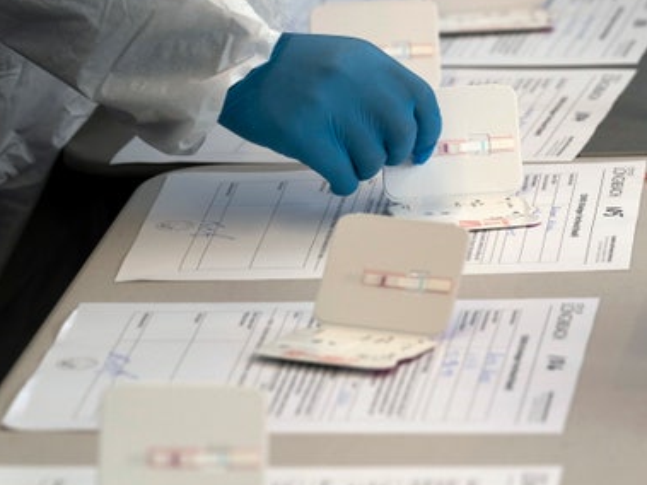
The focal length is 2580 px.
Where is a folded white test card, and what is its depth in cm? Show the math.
Pixel: (379, 294)
Endpoints: (299, 361), (460, 227)
Apparent size = √((460 - 299)² + (361 - 227)²) = 209 px
Physical size ≈ 11.0 cm
Distance from the camera = focal length × physical size / apparent size = 2580 × 11.0 / 209 = 135.8 cm
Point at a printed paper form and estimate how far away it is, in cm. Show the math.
Pixel: (301, 397)
Endpoints: (40, 366), (577, 371)
Apparent size = √((577 - 40)² + (371 - 366)²) = 537 px
Physical size ≈ 27.9 cm
Distance from the camera = focal length × physical size / apparent size = 2580 × 27.9 / 537 = 134.0 cm
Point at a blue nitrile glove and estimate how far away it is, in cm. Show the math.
Pixel: (335, 108)
Endpoints: (229, 89), (439, 127)
Apparent size = √((439 - 229)² + (127 - 89)²) = 213 px
Physical size ≈ 12.8 cm
Distance from the camera = focal length × physical size / apparent size = 2580 × 12.8 / 213 = 155.0 cm
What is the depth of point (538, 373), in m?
1.31
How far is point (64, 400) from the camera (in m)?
1.33
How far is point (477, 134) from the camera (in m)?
1.55
